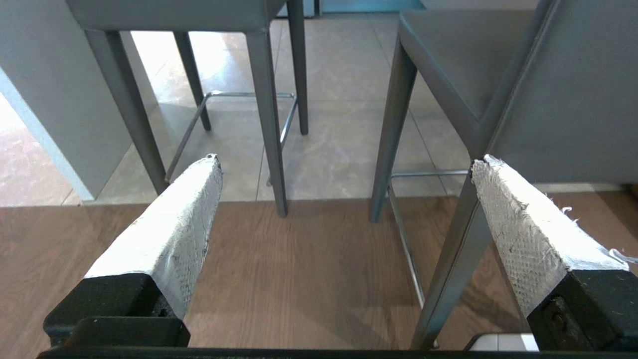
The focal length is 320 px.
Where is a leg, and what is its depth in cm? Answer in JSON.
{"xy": [105, 41], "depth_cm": 62.2}
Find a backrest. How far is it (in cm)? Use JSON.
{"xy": [563, 130], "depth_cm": 26.0}
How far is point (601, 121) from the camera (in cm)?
25.4
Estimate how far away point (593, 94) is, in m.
0.238
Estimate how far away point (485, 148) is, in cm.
29.0
